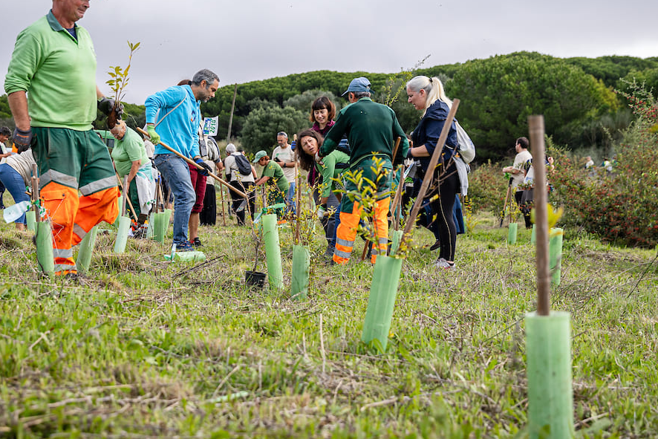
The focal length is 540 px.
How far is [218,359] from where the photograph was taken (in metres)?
2.12

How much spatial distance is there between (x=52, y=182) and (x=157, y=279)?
93 cm

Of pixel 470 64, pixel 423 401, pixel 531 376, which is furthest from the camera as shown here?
pixel 470 64

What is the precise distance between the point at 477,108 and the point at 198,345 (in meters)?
31.3

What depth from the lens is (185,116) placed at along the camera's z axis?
5243mm

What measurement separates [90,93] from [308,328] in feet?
6.75

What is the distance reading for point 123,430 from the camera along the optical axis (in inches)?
57.4

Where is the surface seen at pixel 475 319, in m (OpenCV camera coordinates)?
(0.85, 0.58, 3.21)

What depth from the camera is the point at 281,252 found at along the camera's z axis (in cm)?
520

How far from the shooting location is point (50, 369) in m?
1.78

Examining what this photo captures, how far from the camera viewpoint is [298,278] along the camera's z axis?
3.38 m

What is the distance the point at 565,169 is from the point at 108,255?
26.2 feet

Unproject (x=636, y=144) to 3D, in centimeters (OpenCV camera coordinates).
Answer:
(523, -128, 940)

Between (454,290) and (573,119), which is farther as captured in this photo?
(573,119)

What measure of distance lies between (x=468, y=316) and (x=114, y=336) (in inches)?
79.9

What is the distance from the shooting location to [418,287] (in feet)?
13.4

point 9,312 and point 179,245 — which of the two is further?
point 179,245

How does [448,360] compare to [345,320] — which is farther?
[345,320]

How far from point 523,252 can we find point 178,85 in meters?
4.47

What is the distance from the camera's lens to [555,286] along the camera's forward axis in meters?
4.45

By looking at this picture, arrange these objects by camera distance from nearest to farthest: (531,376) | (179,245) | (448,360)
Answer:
(531,376)
(448,360)
(179,245)

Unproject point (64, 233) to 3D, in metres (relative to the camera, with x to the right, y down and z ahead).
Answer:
(-1.63, 0.09, 3.26)

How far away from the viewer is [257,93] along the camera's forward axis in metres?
45.6
